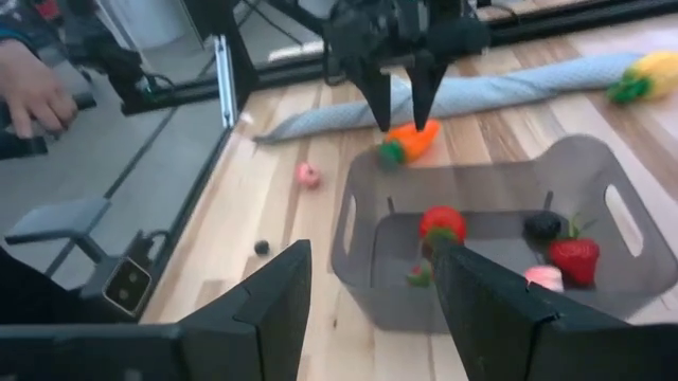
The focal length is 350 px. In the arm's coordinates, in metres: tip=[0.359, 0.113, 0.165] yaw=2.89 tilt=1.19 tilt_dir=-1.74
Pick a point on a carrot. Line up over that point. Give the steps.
Carrot: at (411, 142)
Spot straight below the gripper: below the picture
Offset right in the picture ≈ 0.043 m
Offset up in the picture ≈ 0.258 m
Picture right, in the arm's axes = (cos(yaw), sin(yaw)) = (cos(2.89), sin(2.89)) = (-0.969, 0.249)
Picture up, in the arm's axes = (-sin(yaw), cos(yaw)) = (-0.249, -0.969)
Move = offset right * picture right + offset up * picture up = 0.043 * (-0.969, 0.249) + 0.258 * (-0.249, -0.969) = (-0.106, -0.239) m
Goal = tip + move = (0.359, 0.113) + (-0.106, -0.239) = (0.253, -0.126) m
Length of the move = sqrt((-0.106)^2 + (-0.239)^2) = 0.261 m
Lined up before moving (within 0.02 m)? 0.261 >= 0.02, so no
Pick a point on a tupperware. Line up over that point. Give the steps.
Tupperware: at (478, 229)
Spot straight below the gripper: below the picture
Offset right in the picture ≈ 0.085 m
Offset up in the picture ≈ 0.143 m
Picture right, in the arm's axes = (cos(yaw), sin(yaw)) = (cos(2.89), sin(2.89)) = (-0.969, 0.249)
Picture up, in the arm's axes = (-sin(yaw), cos(yaw)) = (-0.249, -0.969)
Move = offset right * picture right + offset up * picture up = 0.085 * (-0.969, 0.249) + 0.143 * (-0.249, -0.969) = (-0.118, -0.117) m
Goal = tip + move = (0.359, 0.113) + (-0.118, -0.117) = (0.241, -0.004) m
Length of the move = sqrt((-0.118)^2 + (-0.117)^2) = 0.166 m
Lined up before moving (within 0.02 m)? 0.166 >= 0.02, so no
